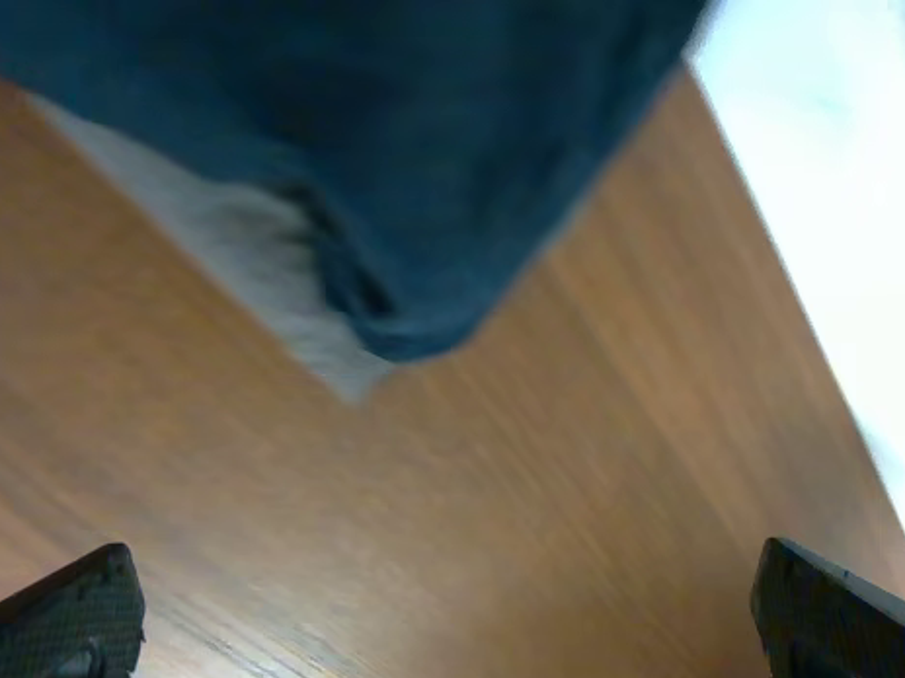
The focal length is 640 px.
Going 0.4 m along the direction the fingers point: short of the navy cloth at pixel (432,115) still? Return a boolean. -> false
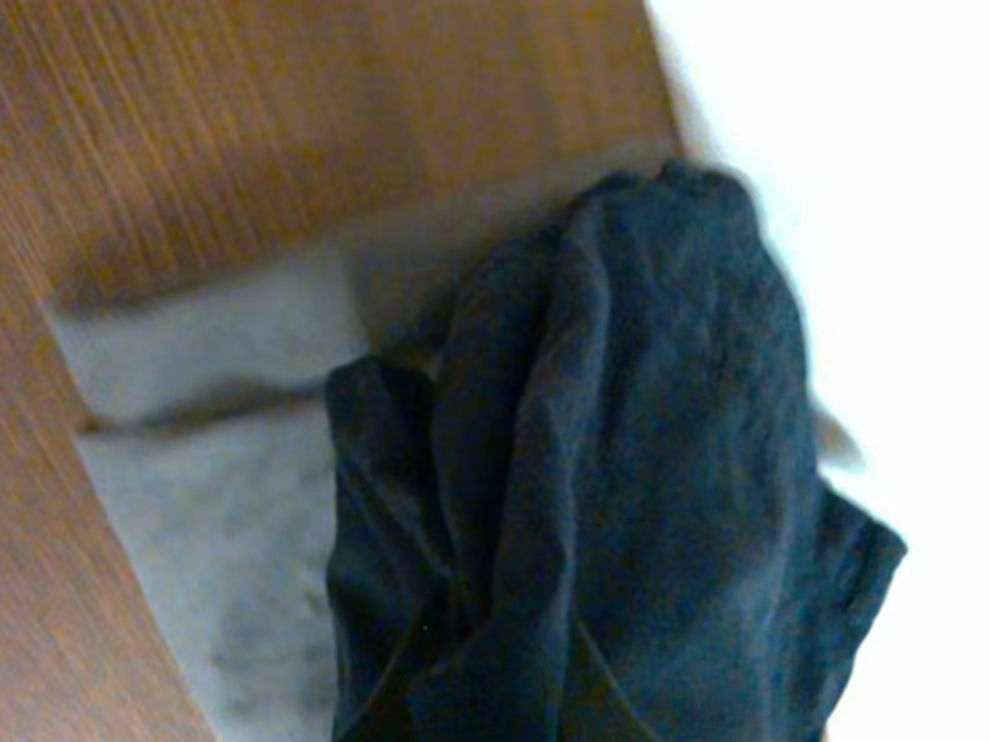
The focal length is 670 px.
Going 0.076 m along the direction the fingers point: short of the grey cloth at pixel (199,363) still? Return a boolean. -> true
